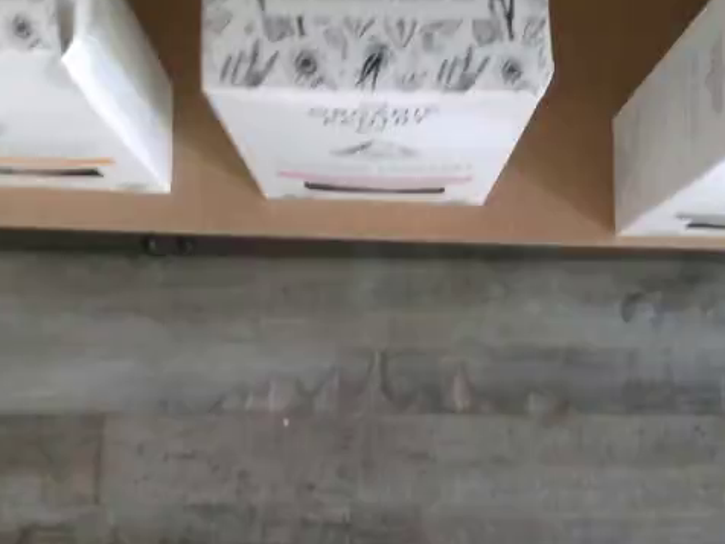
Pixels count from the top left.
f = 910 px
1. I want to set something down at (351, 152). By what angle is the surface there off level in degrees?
89
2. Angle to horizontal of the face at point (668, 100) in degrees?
89
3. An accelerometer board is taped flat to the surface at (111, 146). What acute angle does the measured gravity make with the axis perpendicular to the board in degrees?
88
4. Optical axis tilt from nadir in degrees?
7
